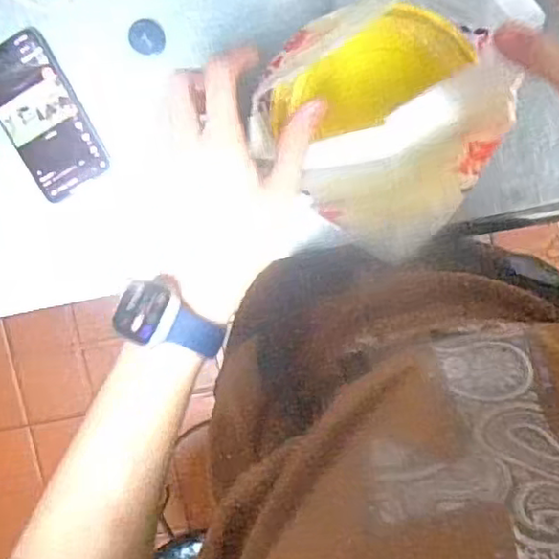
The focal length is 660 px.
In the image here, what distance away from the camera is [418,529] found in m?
0.234

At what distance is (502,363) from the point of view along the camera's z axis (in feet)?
0.973

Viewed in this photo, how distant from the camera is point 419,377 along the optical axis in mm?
307

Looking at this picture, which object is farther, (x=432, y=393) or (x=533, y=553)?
(x=432, y=393)

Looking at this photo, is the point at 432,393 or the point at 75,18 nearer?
the point at 432,393

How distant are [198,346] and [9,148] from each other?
12.82 inches

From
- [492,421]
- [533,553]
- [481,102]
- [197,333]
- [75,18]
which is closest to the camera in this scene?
[533,553]

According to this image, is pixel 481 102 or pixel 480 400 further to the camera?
pixel 481 102

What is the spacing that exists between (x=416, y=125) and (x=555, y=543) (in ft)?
0.896

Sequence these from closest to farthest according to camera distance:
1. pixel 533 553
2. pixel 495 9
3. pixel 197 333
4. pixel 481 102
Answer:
pixel 533 553 < pixel 197 333 < pixel 481 102 < pixel 495 9

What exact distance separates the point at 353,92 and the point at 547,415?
12.84 inches

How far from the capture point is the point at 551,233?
137.8 cm

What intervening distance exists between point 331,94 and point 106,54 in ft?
0.678

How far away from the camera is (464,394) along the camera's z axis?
0.294 m

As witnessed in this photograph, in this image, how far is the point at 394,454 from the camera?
273mm

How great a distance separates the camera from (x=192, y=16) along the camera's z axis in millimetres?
578

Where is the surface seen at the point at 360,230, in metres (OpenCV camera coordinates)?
(0.064, -0.039, 0.533)

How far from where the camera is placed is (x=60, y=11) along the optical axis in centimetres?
56.8

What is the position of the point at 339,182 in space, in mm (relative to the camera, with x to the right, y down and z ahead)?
(40, -67, 457)

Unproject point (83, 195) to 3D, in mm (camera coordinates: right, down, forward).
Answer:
(-179, -77, 594)

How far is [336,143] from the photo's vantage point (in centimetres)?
41.7

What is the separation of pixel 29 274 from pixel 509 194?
1.457ft

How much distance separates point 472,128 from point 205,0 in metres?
0.275
